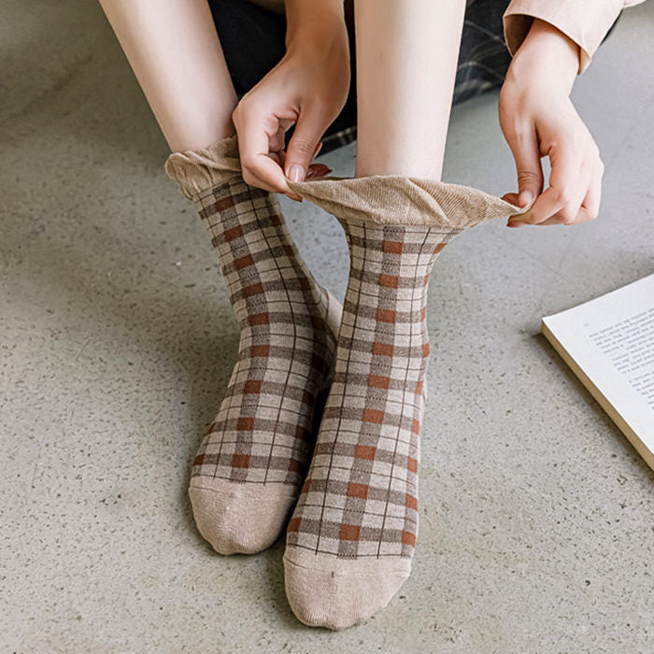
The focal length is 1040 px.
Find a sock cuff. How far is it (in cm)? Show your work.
Pixel: (405, 201)
Endpoints: (291, 188), (526, 210)
Apparent size = sqrt((526 - 291)^2 + (210 - 188)^2) = 236 px
Physical size: about 16.3 cm
Distance = focal length * physical size / apparent size = 1040 * 16.3 / 236 = 71.8 cm
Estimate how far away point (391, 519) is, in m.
0.77
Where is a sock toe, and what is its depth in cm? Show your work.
Pixel: (340, 587)
Endpoints: (286, 590), (404, 582)
Apparent size = sqrt((404 - 286)^2 + (590 - 582)^2) = 118 px
Physical size: about 8.5 cm
Distance = focal length * physical size / apparent size = 1040 * 8.5 / 118 = 74.9 cm
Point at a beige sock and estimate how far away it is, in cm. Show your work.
Pixel: (374, 397)
Endpoints: (336, 625), (407, 180)
Apparent size = sqrt((407 - 336)^2 + (625 - 180)^2) = 451 px
Physical size: about 33.0 cm
Distance = focal length * physical size / apparent size = 1040 * 33.0 / 451 = 76.1 cm
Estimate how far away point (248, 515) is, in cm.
78.1
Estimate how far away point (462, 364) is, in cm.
91.2
